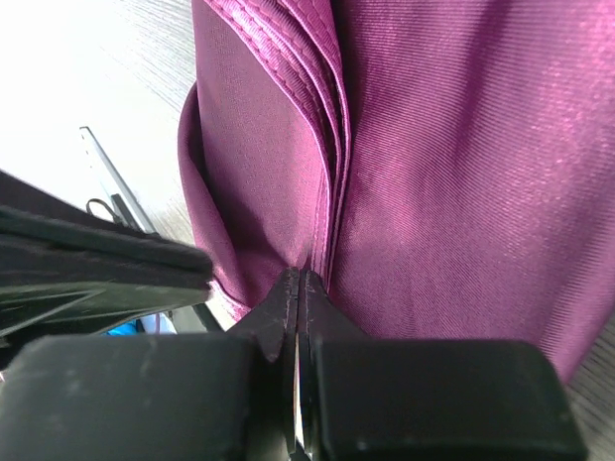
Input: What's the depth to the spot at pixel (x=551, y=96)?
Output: about 7.0 cm
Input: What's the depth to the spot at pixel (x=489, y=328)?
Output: about 9.4 cm
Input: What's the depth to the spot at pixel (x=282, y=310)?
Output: about 10.0 cm
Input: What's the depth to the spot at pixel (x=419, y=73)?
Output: about 9.3 cm
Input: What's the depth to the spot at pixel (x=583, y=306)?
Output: about 7.4 cm
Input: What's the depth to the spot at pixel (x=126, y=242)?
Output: about 12.8 cm
